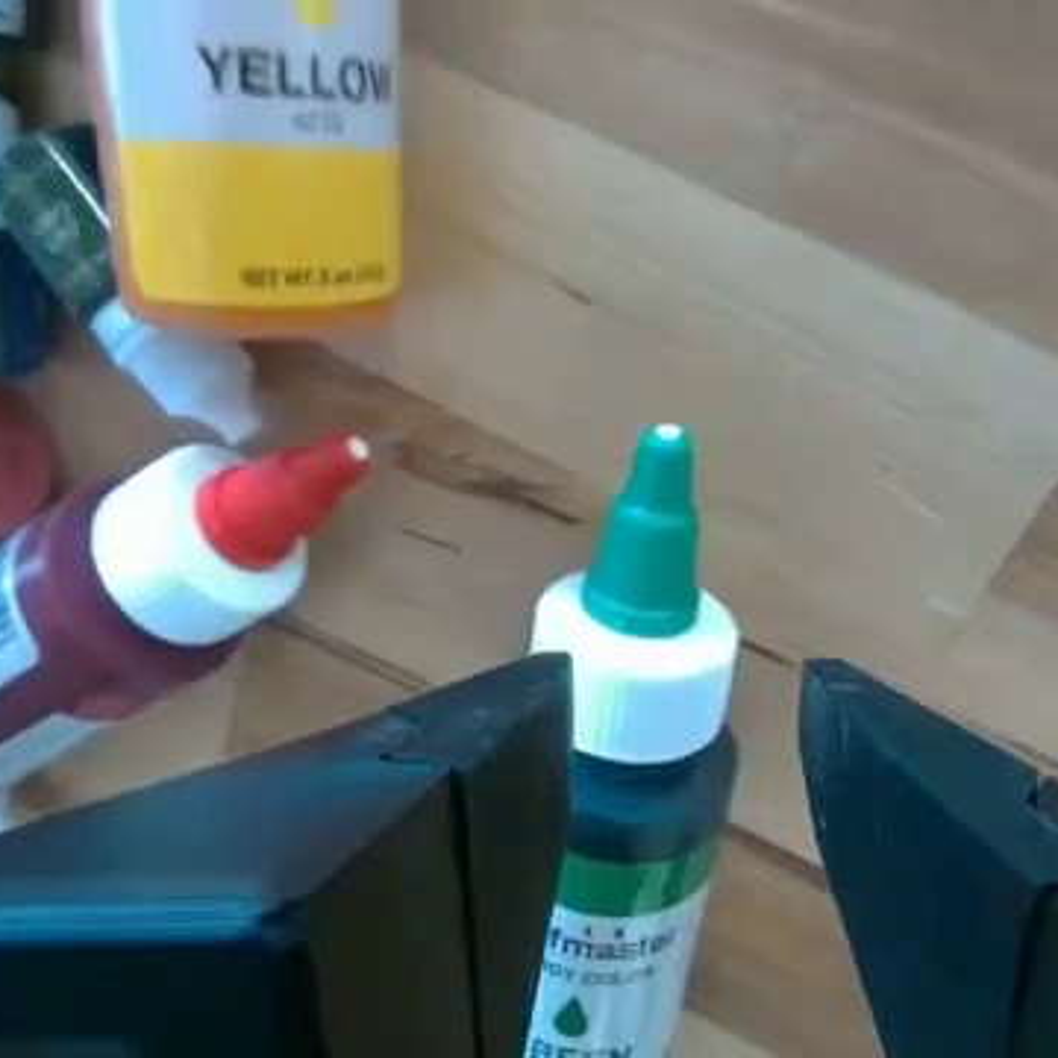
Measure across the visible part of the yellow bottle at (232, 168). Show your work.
Real size ≈ 3.3 cm
Opposite edges: (107, 168), (401, 168)
Size in pixels = 401 - 107 = 294 px
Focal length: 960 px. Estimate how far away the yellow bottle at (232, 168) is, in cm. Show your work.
Distance = focal length * real size / size in pixels = 960 * 3.3 / 294 = 10.8 cm
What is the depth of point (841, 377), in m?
0.124
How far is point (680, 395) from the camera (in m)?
0.131
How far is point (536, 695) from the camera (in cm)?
9.2
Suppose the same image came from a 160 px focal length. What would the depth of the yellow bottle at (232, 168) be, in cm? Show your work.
Distance = focal length * real size / size in pixels = 160 * 3.3 / 294 = 1.8 cm
